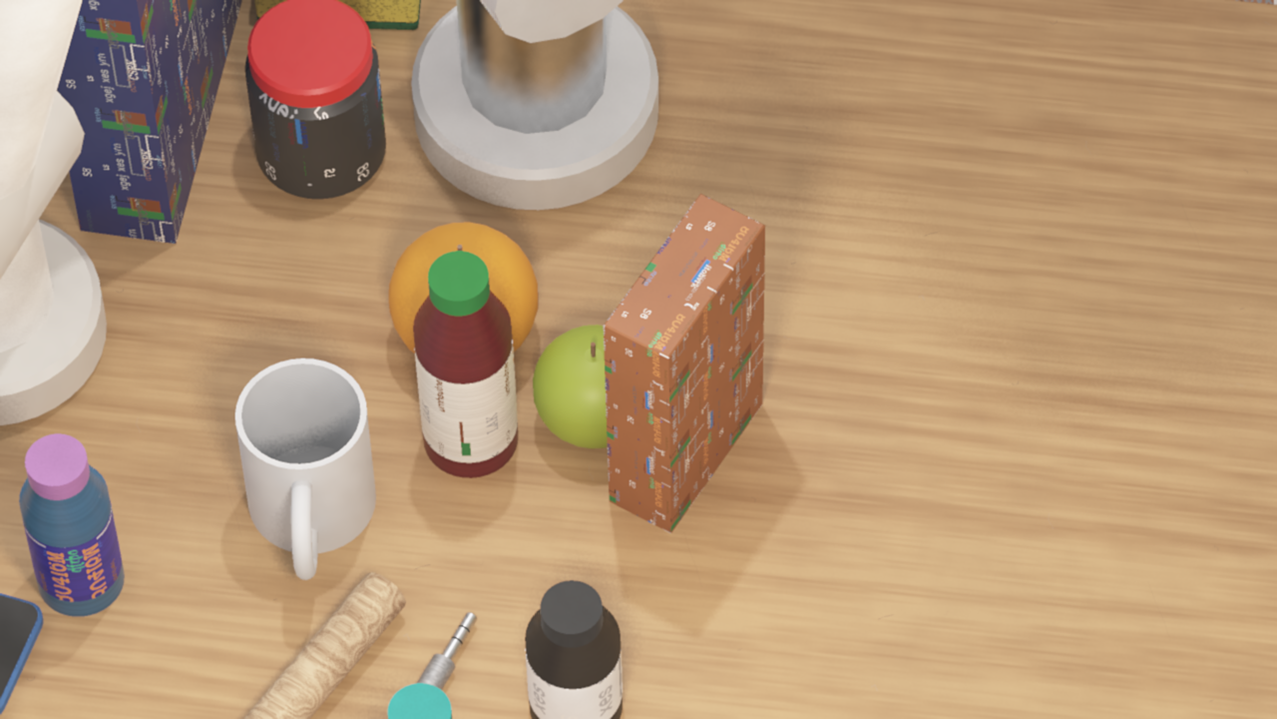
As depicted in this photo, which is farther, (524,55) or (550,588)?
(524,55)

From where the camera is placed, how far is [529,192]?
257.2 centimetres

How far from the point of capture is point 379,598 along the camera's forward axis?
243.2 cm

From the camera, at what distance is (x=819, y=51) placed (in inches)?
104.16

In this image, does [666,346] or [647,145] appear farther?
[647,145]

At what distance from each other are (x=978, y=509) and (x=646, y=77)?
11.92 inches

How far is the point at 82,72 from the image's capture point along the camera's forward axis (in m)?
2.464

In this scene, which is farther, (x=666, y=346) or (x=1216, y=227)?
(x=1216, y=227)

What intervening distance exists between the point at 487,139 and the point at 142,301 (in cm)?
20.0

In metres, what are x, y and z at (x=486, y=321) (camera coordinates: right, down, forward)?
(-0.075, -0.019, 2.403)

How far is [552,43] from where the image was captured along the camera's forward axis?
2.512 m

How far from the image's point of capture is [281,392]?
2459 mm

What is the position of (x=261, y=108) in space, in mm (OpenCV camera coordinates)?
(-196, -131, 2539)

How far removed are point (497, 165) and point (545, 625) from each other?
0.320 m

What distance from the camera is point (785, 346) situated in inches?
100.03

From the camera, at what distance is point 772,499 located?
2.489 metres

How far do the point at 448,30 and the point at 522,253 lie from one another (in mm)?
164
